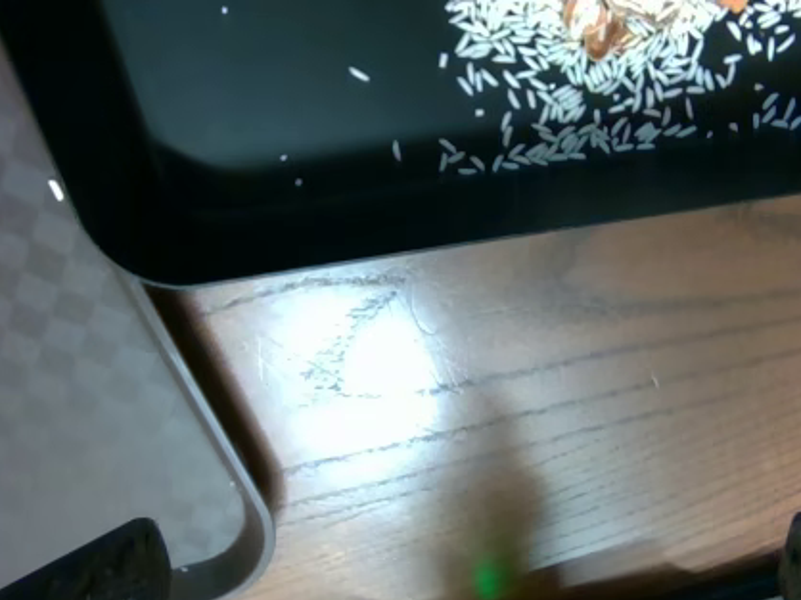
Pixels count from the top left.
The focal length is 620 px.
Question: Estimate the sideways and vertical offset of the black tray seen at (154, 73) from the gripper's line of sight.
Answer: Left by 3.7 inches, up by 2.7 inches

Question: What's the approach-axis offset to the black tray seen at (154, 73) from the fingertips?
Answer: Around 5.3 inches

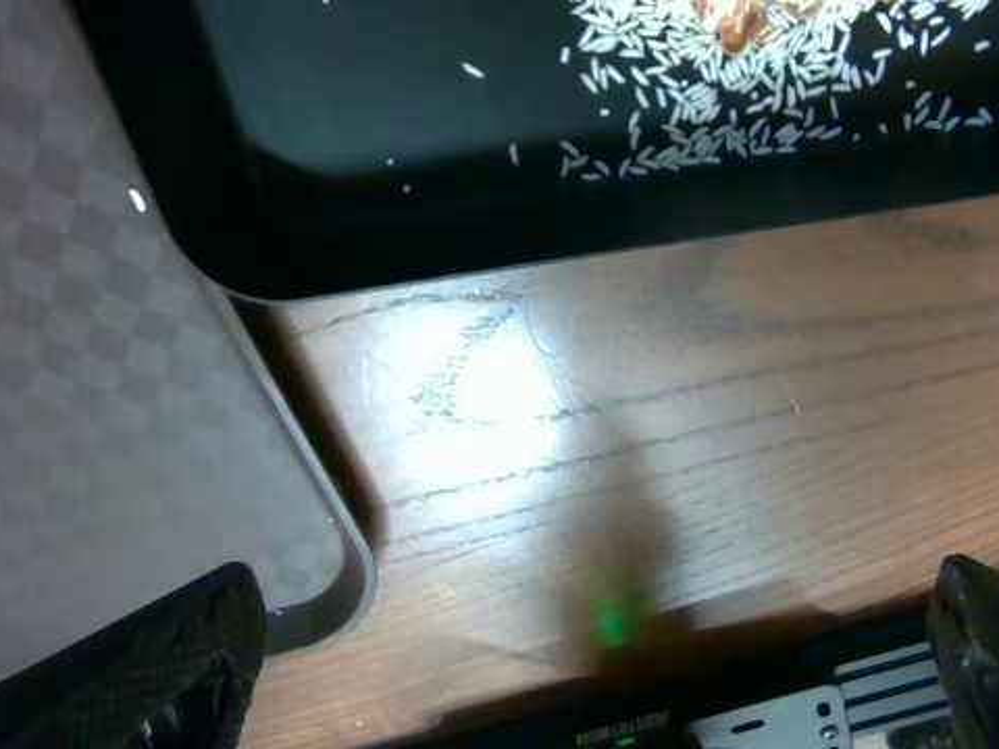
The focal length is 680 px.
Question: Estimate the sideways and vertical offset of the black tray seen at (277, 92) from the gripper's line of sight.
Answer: Left by 3.4 inches, up by 2.5 inches

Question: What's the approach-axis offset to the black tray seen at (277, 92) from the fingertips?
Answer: Around 5.2 inches

